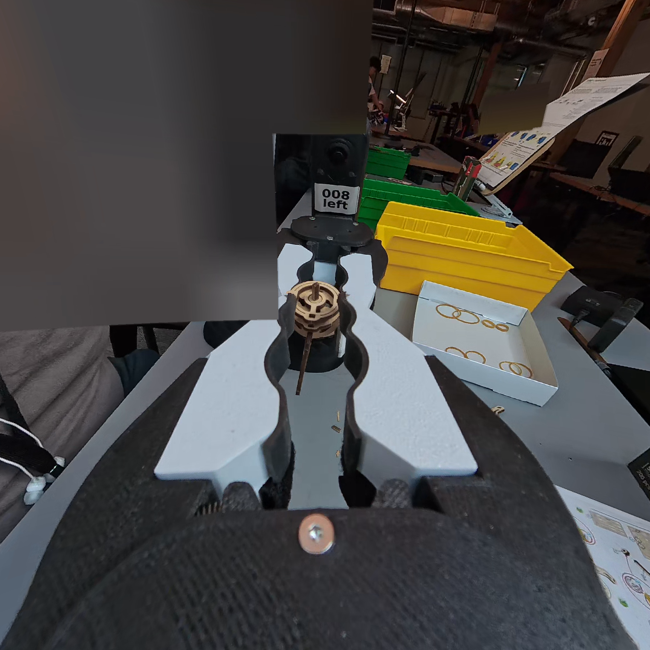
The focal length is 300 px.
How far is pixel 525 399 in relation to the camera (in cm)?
36.7

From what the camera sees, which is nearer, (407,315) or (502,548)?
(502,548)

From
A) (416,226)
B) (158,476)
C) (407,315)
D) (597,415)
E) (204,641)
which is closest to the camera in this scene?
(204,641)

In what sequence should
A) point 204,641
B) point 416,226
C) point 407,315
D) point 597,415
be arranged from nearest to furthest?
point 204,641 → point 597,415 → point 407,315 → point 416,226

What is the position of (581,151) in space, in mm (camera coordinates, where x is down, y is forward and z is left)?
(-2194, 3811, -3219)

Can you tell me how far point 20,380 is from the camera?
24.0 cm

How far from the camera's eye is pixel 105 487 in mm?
61

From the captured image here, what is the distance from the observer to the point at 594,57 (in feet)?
12.320

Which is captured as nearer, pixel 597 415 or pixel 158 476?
pixel 158 476

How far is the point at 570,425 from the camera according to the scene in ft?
1.147

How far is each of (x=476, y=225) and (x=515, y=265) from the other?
0.200 meters

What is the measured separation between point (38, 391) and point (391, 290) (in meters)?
0.478

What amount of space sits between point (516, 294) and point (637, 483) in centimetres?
29.5

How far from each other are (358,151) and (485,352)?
1.107ft

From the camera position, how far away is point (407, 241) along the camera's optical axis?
0.480 meters

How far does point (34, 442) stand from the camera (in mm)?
246

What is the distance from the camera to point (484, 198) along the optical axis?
131.7 centimetres

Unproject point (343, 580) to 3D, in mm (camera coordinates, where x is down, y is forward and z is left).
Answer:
(38, 45, -3)

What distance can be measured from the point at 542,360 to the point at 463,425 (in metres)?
0.415

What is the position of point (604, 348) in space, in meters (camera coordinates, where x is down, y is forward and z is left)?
(0.033, 0.466, -0.425)

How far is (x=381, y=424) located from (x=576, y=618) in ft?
0.136

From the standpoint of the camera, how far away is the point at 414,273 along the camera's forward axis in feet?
1.689

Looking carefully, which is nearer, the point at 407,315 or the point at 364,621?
the point at 364,621
